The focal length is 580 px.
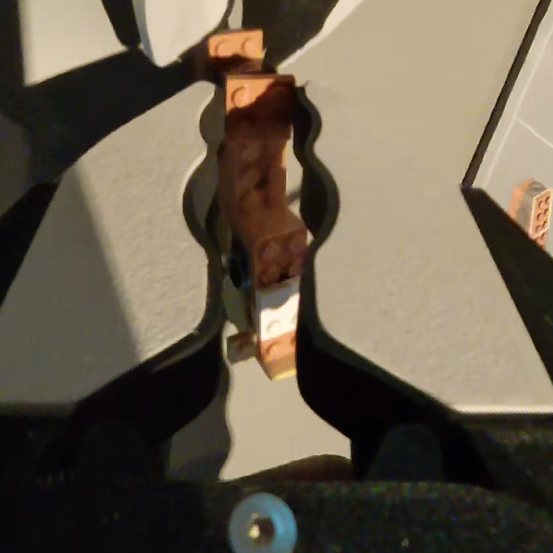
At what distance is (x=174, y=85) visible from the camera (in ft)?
0.555

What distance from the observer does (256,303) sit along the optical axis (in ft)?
0.526

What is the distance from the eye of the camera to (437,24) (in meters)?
0.204

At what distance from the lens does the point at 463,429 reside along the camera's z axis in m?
0.069

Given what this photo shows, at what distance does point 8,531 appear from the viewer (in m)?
0.056

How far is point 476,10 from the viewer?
0.687 ft

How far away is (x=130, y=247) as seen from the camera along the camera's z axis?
0.275ft
